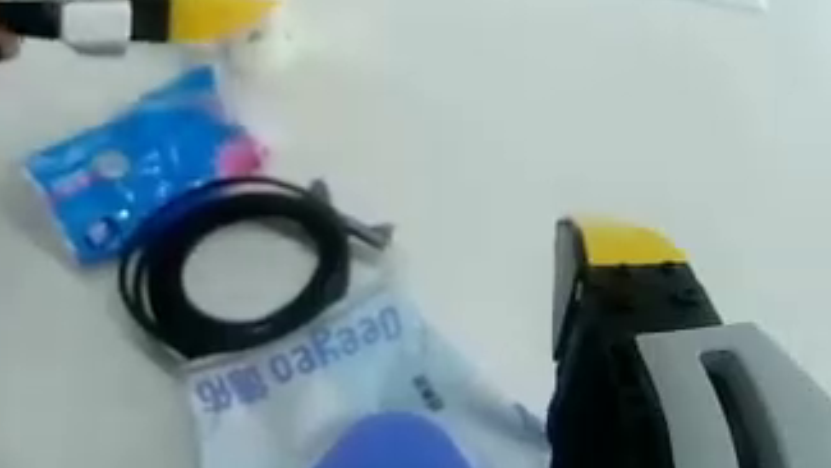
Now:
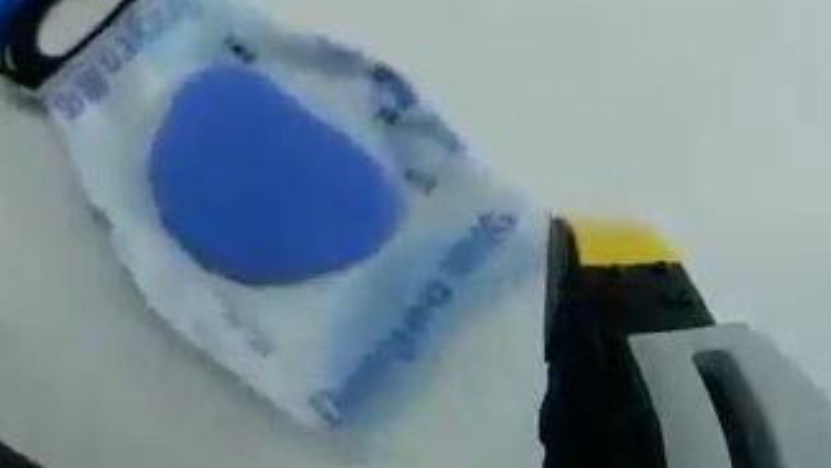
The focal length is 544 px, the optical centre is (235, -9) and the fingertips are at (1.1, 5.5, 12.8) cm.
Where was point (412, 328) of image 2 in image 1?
out of view
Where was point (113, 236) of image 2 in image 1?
out of view
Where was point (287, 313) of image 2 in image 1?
out of view
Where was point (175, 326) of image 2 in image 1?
out of view
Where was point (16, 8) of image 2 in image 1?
[167, 226]
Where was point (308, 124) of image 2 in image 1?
out of view
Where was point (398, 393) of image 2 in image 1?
out of view
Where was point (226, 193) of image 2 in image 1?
out of view
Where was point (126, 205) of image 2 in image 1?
out of view
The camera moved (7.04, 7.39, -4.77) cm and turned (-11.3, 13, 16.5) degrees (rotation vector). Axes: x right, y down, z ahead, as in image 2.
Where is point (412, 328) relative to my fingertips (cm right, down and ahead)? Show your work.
Match in image 1: out of view, so can't triangulate
Depth by eye ≈ 13.4 cm
Right of the camera ≈ 5.3 cm
Down from the camera ≈ 10.1 cm
From the fingertips = (right, down, depth) - fingertips = (5.3, 10.1, 13.4) - (1.1, 5.5, 12.8) = (4.2, 4.6, 0.6) cm
Between the fingers? no
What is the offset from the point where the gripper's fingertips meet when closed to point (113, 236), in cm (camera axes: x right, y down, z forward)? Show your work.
Match in image 1: out of view, so can't triangulate
Depth by eye ≈ 19.4 cm
Right of the camera ≈ -4.8 cm
Down from the camera ≈ 9.6 cm
From the fingertips = (right, down, depth) - fingertips = (-4.8, 9.6, 19.4) - (1.1, 5.5, 12.8) = (-5.9, 4.1, 6.6) cm
Between the fingers? no
